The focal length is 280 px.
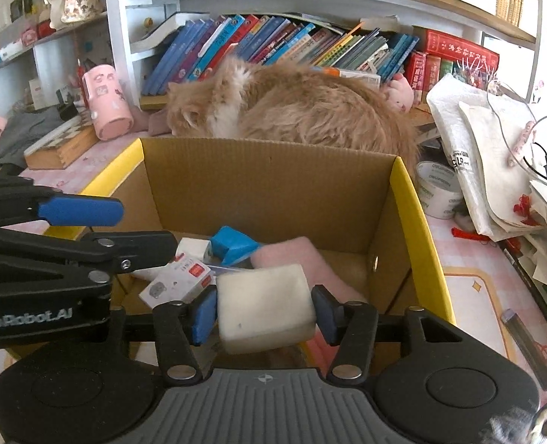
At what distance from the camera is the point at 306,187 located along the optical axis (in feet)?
0.790

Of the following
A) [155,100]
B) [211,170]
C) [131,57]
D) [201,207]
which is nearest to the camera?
[211,170]

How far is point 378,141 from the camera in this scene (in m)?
0.306

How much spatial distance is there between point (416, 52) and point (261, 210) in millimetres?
535

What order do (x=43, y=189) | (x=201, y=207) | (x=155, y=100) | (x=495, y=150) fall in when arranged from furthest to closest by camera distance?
(x=155, y=100), (x=495, y=150), (x=201, y=207), (x=43, y=189)

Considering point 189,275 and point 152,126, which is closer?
point 189,275

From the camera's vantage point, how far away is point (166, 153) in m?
0.239

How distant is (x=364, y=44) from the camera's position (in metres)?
0.486

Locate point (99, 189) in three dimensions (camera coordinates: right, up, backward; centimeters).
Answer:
(-13.4, 2.5, -18.7)

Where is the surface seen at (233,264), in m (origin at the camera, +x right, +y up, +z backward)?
(-0.037, -0.039, -0.254)

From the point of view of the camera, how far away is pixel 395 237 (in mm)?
194

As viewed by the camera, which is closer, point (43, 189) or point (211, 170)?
point (43, 189)

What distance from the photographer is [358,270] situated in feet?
0.870

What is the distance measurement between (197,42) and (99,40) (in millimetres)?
522

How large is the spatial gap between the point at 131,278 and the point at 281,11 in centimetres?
71.0

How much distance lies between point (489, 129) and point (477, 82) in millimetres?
198

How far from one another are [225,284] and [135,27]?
704mm

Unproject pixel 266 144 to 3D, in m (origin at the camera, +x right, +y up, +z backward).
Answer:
(-0.006, 0.063, -0.223)

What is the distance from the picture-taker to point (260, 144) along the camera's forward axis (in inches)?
8.80

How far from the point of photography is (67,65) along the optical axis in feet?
2.181

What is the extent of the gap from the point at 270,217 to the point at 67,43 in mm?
1004

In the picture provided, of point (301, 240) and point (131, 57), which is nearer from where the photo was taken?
point (301, 240)

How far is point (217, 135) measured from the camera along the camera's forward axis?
0.437 m
